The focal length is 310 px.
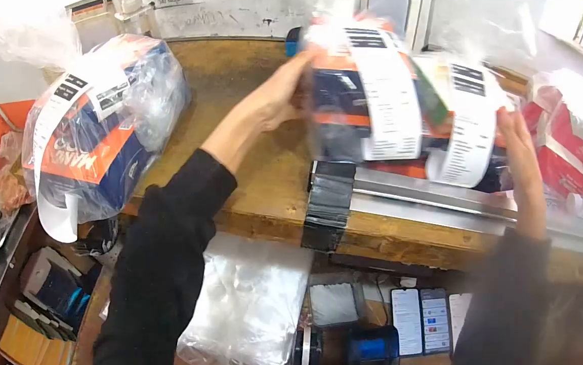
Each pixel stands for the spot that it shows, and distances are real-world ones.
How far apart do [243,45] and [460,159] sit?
0.466 metres

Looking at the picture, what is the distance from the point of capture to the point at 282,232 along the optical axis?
368 mm

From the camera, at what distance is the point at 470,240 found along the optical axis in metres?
0.329

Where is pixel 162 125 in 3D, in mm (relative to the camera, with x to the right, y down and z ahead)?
(-164, -76, 373)

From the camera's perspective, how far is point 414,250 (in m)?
0.351

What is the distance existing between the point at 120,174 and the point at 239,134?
0.157m

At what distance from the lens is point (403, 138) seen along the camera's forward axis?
0.304m

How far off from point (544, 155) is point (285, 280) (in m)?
0.569

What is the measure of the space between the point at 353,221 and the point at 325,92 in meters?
0.143

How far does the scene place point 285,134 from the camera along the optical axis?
0.425 metres

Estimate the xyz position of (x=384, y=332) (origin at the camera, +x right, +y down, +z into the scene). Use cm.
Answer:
(19.4, 29.5, 56.0)

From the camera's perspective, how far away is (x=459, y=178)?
0.331 metres

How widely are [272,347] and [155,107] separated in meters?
0.511

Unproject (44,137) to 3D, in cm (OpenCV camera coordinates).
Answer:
(-27.4, -5.9, 26.8)

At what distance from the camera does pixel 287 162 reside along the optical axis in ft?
1.297

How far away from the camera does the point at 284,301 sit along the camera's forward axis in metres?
0.635

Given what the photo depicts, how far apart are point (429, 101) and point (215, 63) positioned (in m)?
0.398

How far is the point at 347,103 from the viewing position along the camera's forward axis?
326 mm
